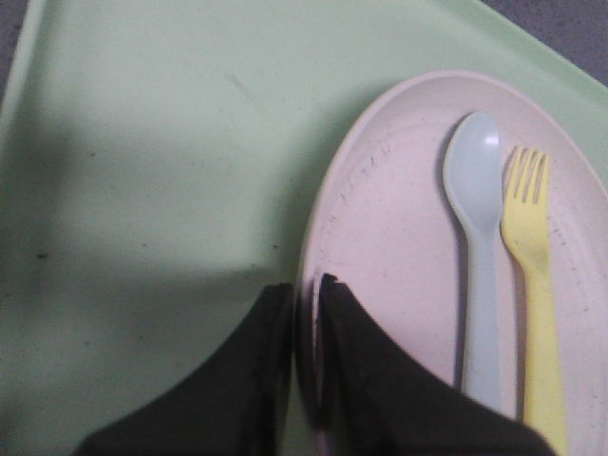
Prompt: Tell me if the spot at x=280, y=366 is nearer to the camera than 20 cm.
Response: Yes.

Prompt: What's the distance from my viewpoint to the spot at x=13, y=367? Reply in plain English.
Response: From the viewpoint of this photo, the spot at x=13, y=367 is 10.2 cm away.

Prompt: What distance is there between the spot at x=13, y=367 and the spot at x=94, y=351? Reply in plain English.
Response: The estimated distance from the spot at x=94, y=351 to the spot at x=13, y=367 is 1.7 cm.

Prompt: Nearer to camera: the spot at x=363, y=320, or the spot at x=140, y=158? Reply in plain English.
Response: Depth-wise, of the spot at x=363, y=320 and the spot at x=140, y=158, the nearer is the spot at x=363, y=320.

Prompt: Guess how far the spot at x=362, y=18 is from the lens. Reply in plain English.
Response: From where the picture was taken, the spot at x=362, y=18 is about 19.6 cm away.

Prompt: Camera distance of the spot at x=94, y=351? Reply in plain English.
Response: The z-distance from the camera to the spot at x=94, y=351 is 11.2 cm.

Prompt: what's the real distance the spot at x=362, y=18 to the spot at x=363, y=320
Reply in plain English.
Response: A straight line from the spot at x=362, y=18 to the spot at x=363, y=320 would be 14.3 cm long.

